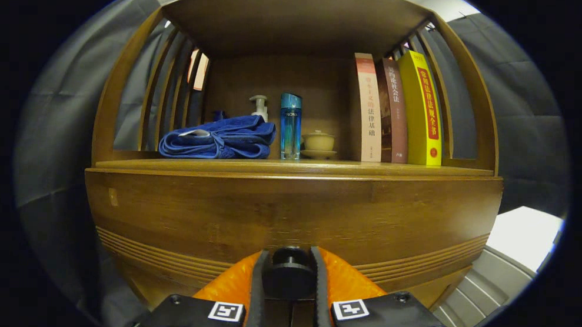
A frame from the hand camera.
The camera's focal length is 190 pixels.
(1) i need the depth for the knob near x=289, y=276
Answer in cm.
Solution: Close to 11.1 centimetres.
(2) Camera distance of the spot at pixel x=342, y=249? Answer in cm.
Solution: Close to 15.4 centimetres.
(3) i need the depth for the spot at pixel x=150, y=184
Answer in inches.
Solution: About 5.9 inches from the camera.
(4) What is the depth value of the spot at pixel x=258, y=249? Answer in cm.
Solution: It's about 15.3 centimetres away.
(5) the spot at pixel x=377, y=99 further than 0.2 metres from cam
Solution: Yes
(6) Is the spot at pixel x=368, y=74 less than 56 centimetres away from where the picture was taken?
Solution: Yes
